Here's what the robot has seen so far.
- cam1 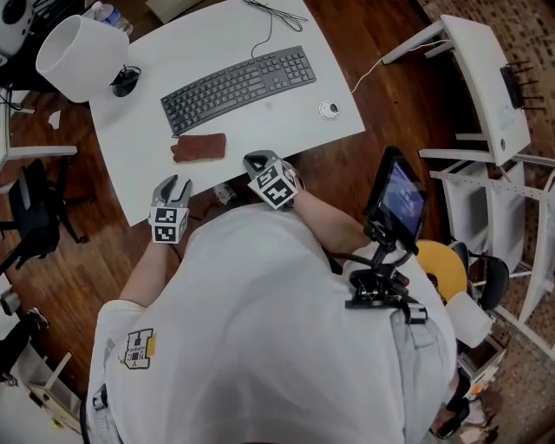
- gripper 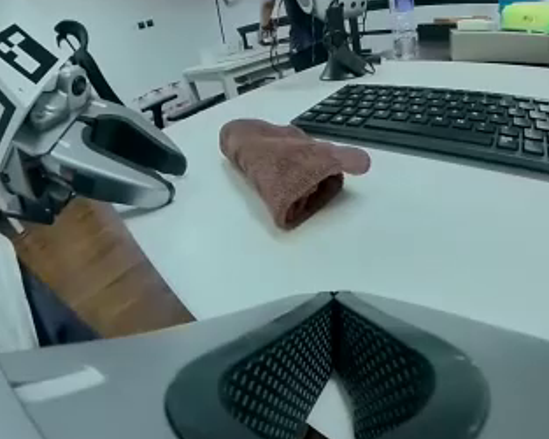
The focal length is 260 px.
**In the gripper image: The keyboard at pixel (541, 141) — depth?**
12.5 centimeters

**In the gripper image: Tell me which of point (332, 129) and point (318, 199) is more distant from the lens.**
point (332, 129)

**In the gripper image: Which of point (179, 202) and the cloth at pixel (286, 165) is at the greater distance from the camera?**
point (179, 202)

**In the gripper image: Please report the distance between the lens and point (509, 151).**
13.3 centimeters

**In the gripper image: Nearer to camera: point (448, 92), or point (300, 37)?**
point (448, 92)

